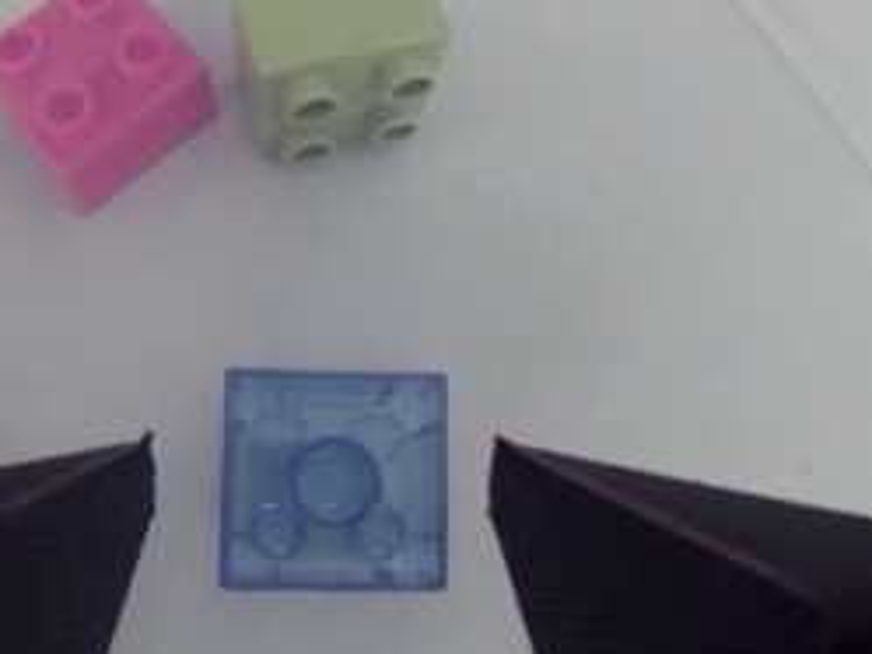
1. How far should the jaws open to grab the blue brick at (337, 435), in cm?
3.1 cm
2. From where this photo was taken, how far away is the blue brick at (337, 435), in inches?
4.3 in
